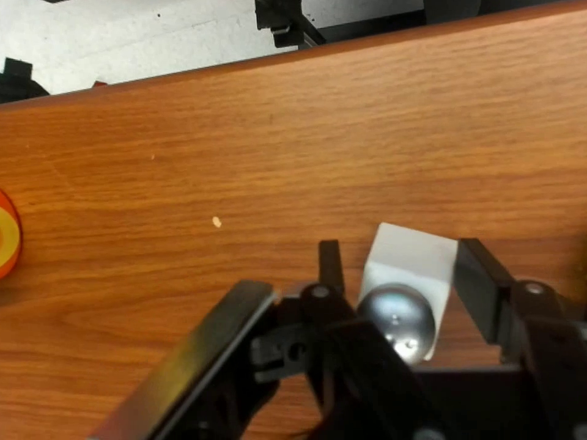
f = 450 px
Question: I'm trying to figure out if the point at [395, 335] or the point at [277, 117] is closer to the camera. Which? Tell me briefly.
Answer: The point at [395, 335] is closest.

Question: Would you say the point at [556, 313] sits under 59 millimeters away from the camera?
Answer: no

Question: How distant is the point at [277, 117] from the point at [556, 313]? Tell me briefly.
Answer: My estimate is 158 millimeters.

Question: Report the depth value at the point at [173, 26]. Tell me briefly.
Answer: Approximately 1069 millimeters.

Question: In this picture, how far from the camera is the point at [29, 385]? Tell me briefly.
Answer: Roughly 307 millimeters from the viewpoint.

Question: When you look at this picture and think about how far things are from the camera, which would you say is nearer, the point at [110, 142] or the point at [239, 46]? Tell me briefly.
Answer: The closer one is the point at [110, 142].

